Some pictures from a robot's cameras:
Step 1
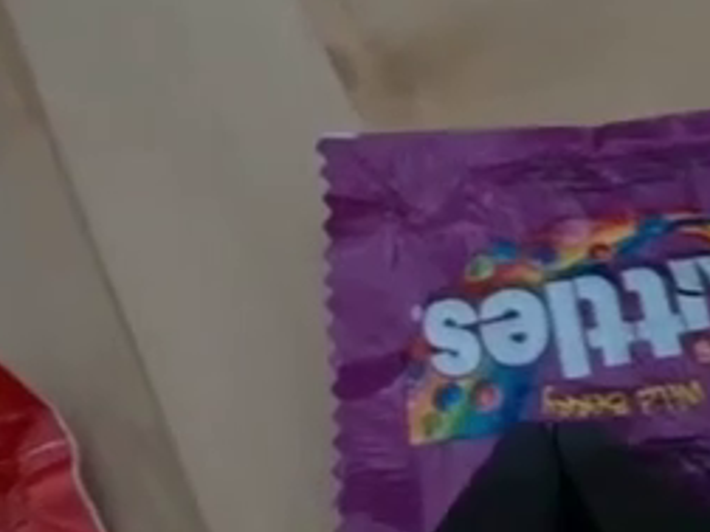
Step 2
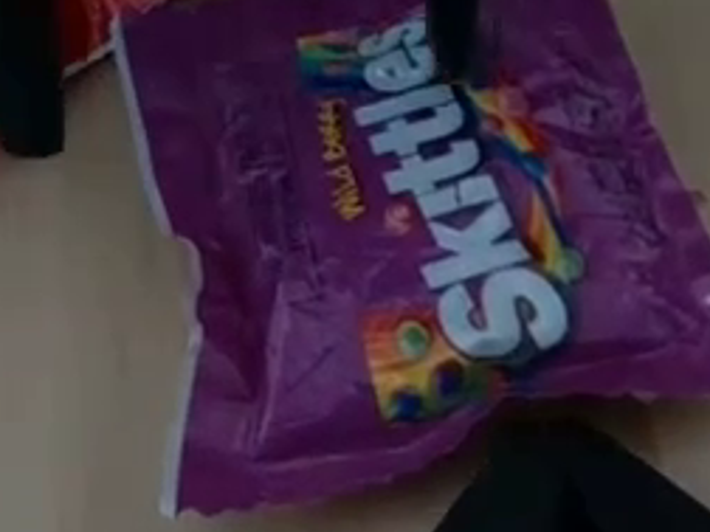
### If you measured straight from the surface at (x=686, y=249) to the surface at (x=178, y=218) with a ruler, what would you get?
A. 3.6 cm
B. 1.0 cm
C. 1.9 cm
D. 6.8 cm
D

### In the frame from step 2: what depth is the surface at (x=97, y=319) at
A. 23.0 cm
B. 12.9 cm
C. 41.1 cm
B

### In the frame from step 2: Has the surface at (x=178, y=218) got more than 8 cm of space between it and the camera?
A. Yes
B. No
A

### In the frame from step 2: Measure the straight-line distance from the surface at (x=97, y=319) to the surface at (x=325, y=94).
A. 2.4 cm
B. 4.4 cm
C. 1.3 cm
B

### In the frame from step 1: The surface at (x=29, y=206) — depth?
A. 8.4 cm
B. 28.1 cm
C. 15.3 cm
C

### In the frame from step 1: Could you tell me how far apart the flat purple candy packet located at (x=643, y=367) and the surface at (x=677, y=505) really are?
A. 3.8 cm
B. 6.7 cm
A

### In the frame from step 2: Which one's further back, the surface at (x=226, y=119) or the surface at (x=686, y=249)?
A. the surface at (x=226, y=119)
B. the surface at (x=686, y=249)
A

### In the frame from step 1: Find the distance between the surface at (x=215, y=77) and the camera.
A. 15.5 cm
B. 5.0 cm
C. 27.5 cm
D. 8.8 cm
A

